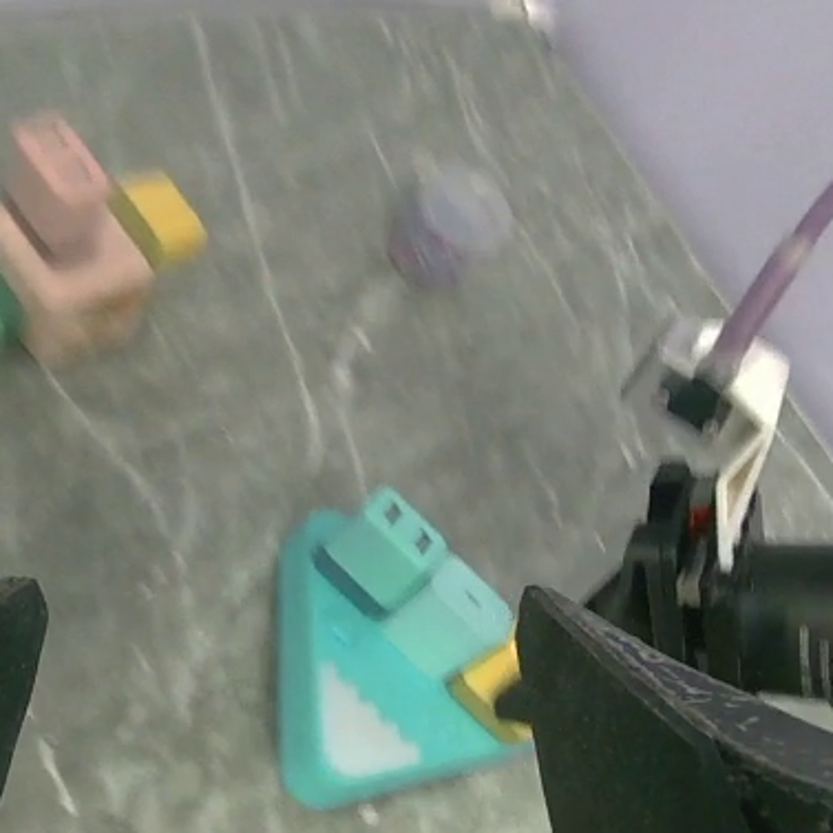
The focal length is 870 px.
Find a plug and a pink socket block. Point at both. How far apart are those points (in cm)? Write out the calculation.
Plug: at (385, 555), depth ≈ 37.1 cm
Pink socket block: at (60, 186), depth ≈ 34.7 cm
Difference across the image ≈ 20.0 cm
Depth difference = 37.1 - 34.7 = 2.4 cm
Total distance = sqrt(difference across the image^2 + depth difference^2) = sqrt(20.0^2 + 2.4^2) = 20.1 cm
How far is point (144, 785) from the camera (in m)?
0.36
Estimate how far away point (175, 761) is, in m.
0.37
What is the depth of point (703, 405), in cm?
27.4
